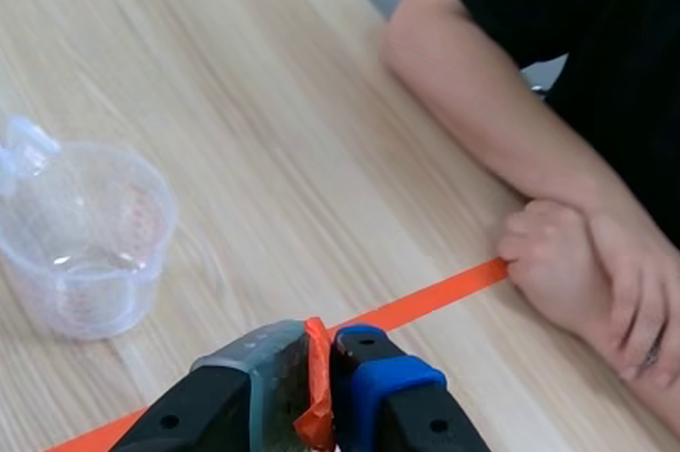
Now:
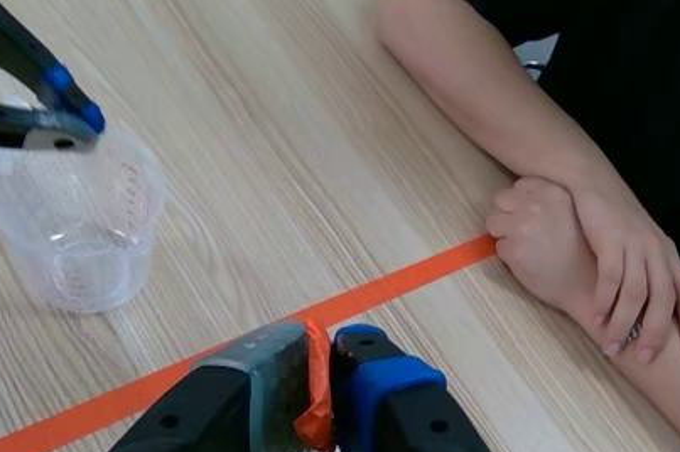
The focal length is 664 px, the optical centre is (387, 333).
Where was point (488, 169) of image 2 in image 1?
[500, 195]
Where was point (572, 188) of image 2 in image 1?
[586, 209]
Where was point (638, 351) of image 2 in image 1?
[656, 375]
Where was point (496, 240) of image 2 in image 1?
[508, 263]
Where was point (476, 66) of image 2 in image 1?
[485, 88]
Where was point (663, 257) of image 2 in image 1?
out of view
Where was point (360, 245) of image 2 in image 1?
[370, 268]
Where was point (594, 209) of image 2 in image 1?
[608, 231]
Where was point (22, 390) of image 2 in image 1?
[23, 420]
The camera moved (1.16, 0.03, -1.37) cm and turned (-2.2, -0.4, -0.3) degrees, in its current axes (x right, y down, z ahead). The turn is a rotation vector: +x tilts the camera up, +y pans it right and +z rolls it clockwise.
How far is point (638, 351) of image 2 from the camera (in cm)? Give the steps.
In image 1: (656, 375)
Lens distortion: small
With the camera's turn undone = (656, 375) rotated by (2.2, 0.4, 0.3) degrees = (661, 351)
Shift in x = 661 − 638 = 23 px
Pixels from centre = 661 − 387 = 274 px
Depth = (focal length × move right − pixels from centre × move ahead) / shift = (664 × 1.16 − 274 × (-1.37)) / 23 = (770.24 − (-375.38)) / 23 = 1145.62 / 23 = 49.8 cm
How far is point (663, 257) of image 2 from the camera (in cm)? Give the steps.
In image 1: out of view, so can't triangulate
Depth ≈ 50.7 cm
